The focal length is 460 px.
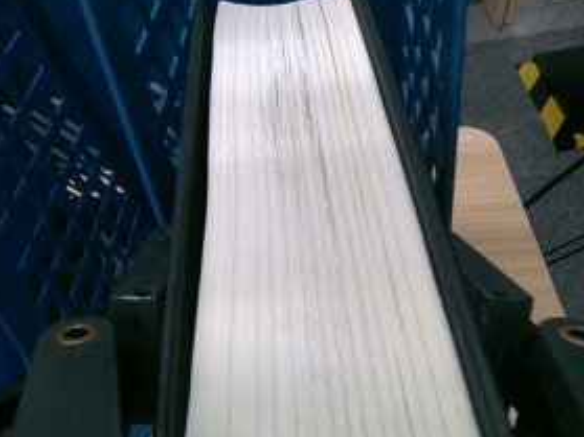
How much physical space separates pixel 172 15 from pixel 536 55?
137.6cm

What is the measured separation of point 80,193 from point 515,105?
48.91 inches

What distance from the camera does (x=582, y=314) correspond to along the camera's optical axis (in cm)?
88.5

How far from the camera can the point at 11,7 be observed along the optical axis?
7.26 inches

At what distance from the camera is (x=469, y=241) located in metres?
0.303

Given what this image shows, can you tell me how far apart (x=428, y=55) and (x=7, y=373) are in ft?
0.735

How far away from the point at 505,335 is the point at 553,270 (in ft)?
3.265

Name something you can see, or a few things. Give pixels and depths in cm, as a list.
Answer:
- divider (24, 139): 19.1 cm

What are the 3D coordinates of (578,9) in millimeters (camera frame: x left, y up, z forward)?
(-839, 615, 1400)

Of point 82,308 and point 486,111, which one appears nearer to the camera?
point 82,308

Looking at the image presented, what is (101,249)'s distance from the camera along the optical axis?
24.3cm

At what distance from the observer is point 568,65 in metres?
1.229

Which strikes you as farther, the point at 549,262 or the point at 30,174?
the point at 549,262

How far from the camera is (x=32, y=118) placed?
0.201 m

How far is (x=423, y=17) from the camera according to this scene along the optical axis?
0.141m

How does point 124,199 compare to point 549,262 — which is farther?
point 549,262

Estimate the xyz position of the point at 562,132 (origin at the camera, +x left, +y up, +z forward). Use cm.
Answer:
(-63.8, 20.3, 112.5)

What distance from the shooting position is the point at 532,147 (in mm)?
1138
